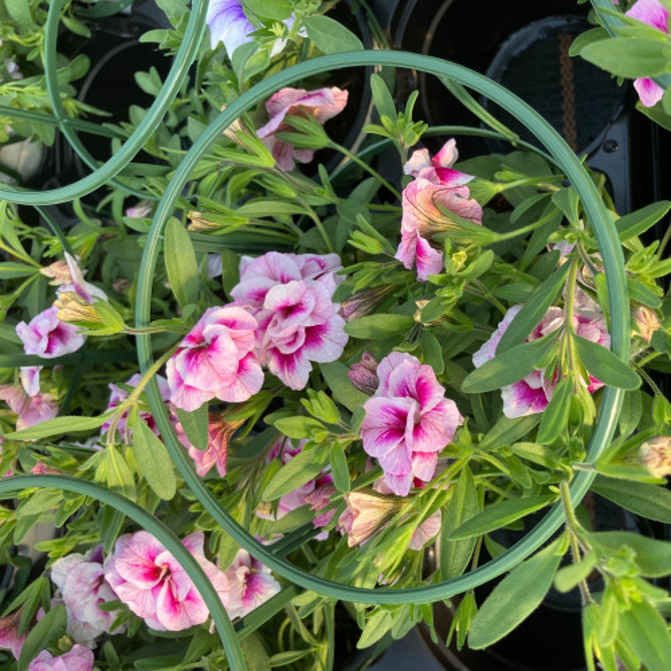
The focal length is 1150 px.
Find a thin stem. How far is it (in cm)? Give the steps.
Pixel: (365, 168)
Edges: (332, 141), (400, 196)
Size in the image = √((400 − 332)² + (196 − 141)²) = 87 px
True size ≈ 3.0 cm
Depth = focal length × true size ÷ size in the image = 1150 × 3.0 ÷ 87 = 39.7 cm
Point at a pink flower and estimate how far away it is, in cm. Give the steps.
Pixel: (408, 422)
Edges: (404, 495), (408, 354)
Size in the image = √((408 − 404)² + (495 − 354)²) = 141 px
True size ≈ 4.2 cm
Depth = focal length × true size ÷ size in the image = 1150 × 4.2 ÷ 141 = 34.3 cm
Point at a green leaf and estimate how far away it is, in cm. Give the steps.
Pixel: (514, 599)
Edges: (471, 647), (556, 542)
Size in the image = √((556 − 471)² + (647 − 542)²) = 135 px
True size ≈ 3.5 cm
Depth = focal length × true size ÷ size in the image = 1150 × 3.5 ÷ 135 = 29.8 cm
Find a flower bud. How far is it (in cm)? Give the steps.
Pixel: (364, 301)
Edges: (342, 314), (392, 285)
Size in the image = √((392 − 342)² + (314 − 285)²) = 58 px
True size ≈ 1.9 cm
Depth = focal length × true size ÷ size in the image = 1150 × 1.9 ÷ 58 = 37.7 cm
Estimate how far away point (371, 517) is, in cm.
35.1
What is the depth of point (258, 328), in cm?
37.7
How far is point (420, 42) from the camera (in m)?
0.47
